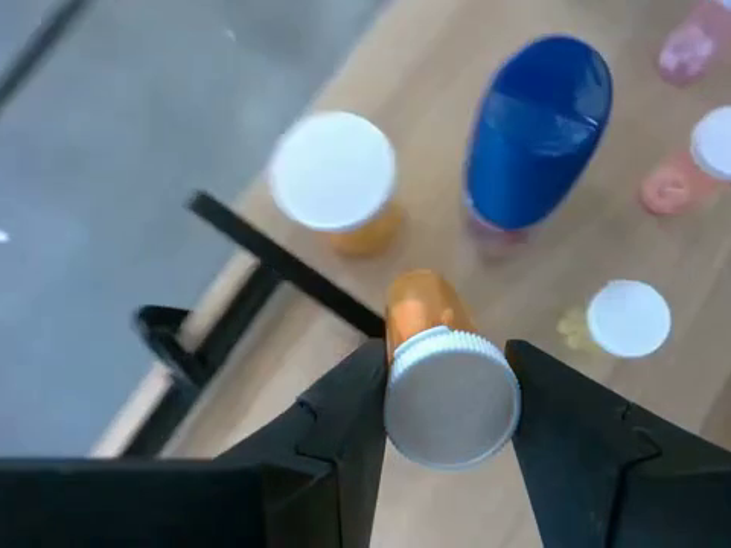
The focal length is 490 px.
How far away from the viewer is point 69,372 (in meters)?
1.329

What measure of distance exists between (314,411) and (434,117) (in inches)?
8.16

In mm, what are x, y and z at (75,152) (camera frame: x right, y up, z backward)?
(-793, 333, -1426)

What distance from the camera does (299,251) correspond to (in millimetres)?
250

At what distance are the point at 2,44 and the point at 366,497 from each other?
6.297 feet

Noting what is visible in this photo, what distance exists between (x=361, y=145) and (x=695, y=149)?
4.84 inches

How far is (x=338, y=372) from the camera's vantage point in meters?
0.086

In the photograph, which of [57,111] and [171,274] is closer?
[171,274]

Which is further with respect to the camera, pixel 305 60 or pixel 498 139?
pixel 305 60

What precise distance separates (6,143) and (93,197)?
0.319m

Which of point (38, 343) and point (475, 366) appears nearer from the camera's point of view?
point (475, 366)

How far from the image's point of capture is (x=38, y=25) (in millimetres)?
1517

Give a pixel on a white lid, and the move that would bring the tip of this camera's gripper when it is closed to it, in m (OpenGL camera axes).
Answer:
[334, 177], offset (-0.031, 0.055, -0.075)

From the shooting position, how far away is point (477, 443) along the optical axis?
89mm

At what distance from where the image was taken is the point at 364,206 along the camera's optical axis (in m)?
0.180

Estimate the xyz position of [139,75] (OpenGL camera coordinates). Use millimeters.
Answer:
(-627, 555, -1435)

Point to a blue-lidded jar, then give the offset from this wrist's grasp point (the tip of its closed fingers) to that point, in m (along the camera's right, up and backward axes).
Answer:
(536, 130), offset (0.033, 0.064, -0.039)

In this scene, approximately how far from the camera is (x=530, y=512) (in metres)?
0.346

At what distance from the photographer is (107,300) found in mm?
1340
